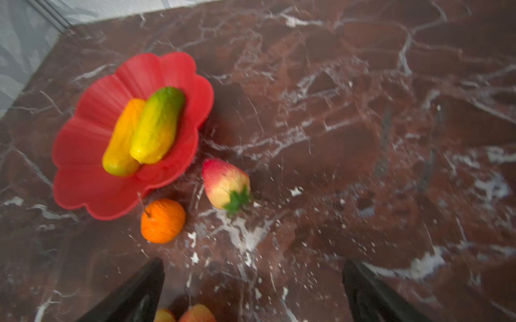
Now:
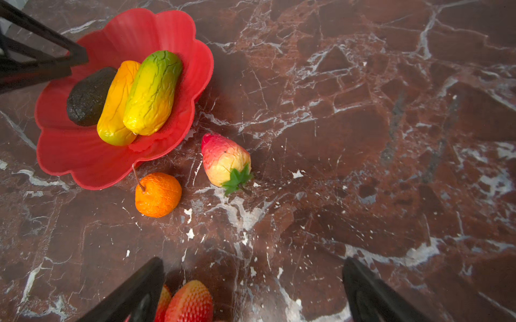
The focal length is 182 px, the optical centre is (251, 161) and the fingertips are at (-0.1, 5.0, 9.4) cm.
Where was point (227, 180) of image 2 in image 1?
[227, 202]
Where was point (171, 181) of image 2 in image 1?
[175, 206]
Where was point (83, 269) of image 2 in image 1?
[91, 300]
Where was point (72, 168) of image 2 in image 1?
[85, 200]
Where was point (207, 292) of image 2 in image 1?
[212, 317]
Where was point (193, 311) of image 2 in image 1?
out of view
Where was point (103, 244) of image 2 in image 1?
[110, 273]
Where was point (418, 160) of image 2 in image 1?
[411, 170]
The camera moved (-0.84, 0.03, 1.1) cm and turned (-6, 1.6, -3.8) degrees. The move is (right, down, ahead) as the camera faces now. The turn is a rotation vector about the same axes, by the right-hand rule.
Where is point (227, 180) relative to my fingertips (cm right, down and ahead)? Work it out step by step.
In image 1: (227, 202)
Lens distortion: small
Corrected for the turn = (227, 202) rotated by (6, -1.6, 3.8) degrees = (220, 181)
Shift in x = 220 - 227 = -7 px, too small to triangulate
Estimated depth ≈ 18.6 cm
Right of the camera ≈ -2.4 cm
Down from the camera ≈ 1.8 cm
From the fingertips = (right, down, depth) - fingertips = (-2.4, 1.8, 18.6) - (-0.1, 5.0, 9.4) = (-2.3, -3.2, 9.2) cm
Between the fingers? no
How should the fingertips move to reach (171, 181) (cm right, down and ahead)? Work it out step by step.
In image 1: (175, 206)
Lens distortion: small
Corrected for the turn = (175, 206) rotated by (6, -1.6, 3.8) degrees = (168, 181)
Shift in x = 168 - 171 = -3 px, too small to triangulate
Estimated depth ≈ 21.4 cm
Right of the camera ≈ -9.3 cm
Down from the camera ≈ 2.1 cm
From the fingertips = (right, down, depth) - fingertips = (-9.3, 2.1, 21.4) - (-0.1, 5.0, 9.4) = (-9.2, -2.9, 12.0) cm
Between the fingers? no
